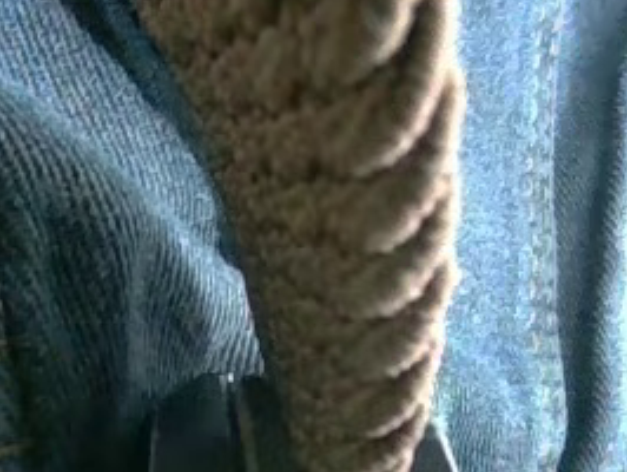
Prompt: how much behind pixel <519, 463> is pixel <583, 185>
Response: 2.6 cm.

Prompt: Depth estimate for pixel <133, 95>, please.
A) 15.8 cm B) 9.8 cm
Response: B

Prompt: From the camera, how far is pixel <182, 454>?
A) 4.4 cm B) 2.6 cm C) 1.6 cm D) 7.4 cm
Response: D

